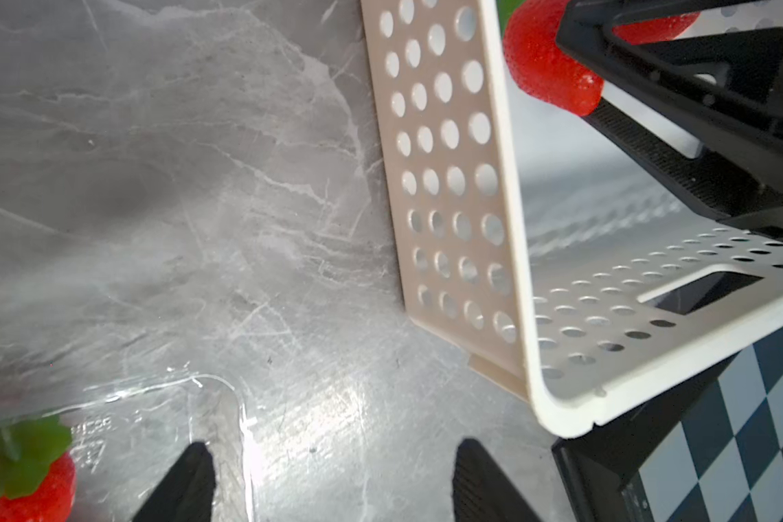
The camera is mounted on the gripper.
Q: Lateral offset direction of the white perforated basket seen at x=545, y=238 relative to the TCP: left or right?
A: Right.
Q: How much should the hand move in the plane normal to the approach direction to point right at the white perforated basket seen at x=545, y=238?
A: 10.9 cm to the right, 3.7 cm down.
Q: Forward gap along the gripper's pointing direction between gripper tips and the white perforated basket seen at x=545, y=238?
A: 14.7 cm.
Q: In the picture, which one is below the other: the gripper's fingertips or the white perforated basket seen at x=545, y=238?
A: The gripper's fingertips.
